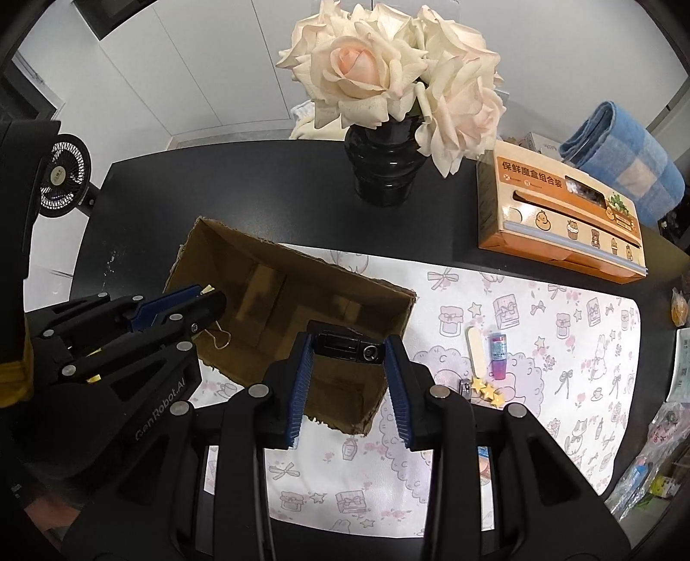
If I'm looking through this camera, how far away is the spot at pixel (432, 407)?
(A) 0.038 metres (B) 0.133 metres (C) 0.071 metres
(C)
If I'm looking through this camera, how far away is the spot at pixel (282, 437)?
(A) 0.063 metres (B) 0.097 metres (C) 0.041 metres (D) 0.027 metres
(A)
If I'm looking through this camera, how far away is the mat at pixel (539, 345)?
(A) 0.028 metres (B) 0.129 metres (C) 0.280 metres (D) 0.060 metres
(C)
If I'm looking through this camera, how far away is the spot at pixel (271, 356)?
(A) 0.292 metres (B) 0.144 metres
(A)
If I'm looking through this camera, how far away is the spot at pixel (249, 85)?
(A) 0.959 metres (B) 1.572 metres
(A)
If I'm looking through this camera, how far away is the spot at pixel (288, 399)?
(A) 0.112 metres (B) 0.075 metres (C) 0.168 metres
(B)
